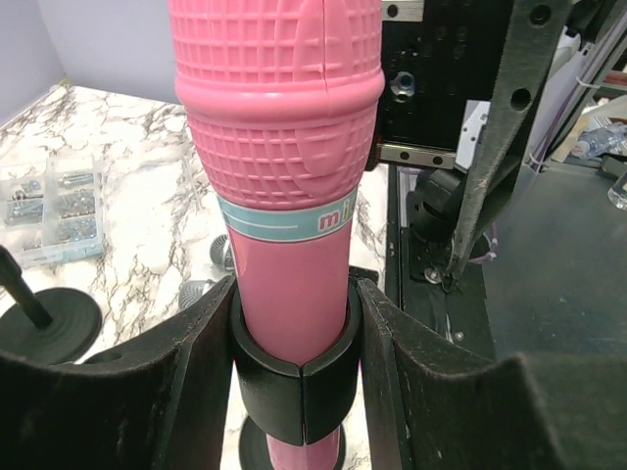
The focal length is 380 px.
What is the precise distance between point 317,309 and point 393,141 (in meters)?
0.161

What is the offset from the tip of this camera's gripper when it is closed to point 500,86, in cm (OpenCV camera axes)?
(8.7, -8.6, 1.7)

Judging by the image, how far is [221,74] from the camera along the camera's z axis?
6.9cm

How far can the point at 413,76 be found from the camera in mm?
203

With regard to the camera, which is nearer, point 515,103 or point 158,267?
point 515,103

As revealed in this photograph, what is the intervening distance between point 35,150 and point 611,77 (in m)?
1.100

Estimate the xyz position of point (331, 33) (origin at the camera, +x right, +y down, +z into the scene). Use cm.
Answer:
(0.3, -3.6, 6.6)

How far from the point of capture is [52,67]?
2.632ft

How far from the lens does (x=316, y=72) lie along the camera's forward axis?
6.8 cm

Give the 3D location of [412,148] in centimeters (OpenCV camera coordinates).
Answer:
(5.8, -5.5, 23.0)

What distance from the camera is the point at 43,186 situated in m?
0.594

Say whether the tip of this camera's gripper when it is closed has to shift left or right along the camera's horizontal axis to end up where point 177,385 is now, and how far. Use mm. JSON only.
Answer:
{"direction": "left", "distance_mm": 21}

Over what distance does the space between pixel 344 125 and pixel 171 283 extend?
48.8 centimetres

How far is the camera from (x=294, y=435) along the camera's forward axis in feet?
0.431

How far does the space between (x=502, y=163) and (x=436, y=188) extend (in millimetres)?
353

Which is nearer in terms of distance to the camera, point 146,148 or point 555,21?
point 555,21

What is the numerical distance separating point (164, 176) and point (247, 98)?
64.0cm

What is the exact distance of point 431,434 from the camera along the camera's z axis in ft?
0.197

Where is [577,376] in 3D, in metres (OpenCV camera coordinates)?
(0.023, 0.012, 0.033)

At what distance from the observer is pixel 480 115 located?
49.1 cm

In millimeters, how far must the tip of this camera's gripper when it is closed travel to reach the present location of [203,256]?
430

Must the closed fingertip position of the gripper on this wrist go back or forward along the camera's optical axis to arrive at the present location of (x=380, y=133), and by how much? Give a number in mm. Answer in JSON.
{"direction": "forward", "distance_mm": 82}

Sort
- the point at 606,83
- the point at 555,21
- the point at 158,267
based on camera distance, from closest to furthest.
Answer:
the point at 555,21
the point at 158,267
the point at 606,83

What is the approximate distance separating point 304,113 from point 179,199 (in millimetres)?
595

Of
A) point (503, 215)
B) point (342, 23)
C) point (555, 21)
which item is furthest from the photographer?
point (503, 215)

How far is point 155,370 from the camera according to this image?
0.066 meters
